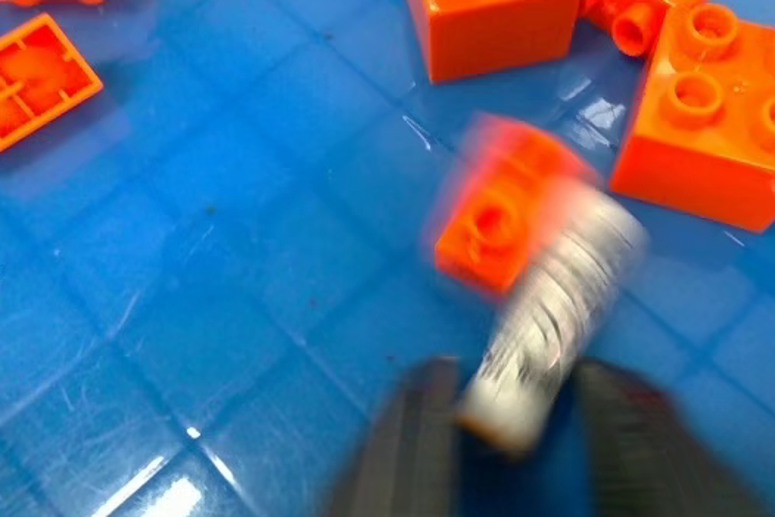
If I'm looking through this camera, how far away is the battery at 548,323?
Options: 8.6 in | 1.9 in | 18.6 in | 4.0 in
4.0 in
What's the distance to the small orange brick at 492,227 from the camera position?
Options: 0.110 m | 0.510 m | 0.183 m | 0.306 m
0.110 m
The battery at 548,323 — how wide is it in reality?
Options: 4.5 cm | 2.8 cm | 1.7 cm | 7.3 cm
1.7 cm
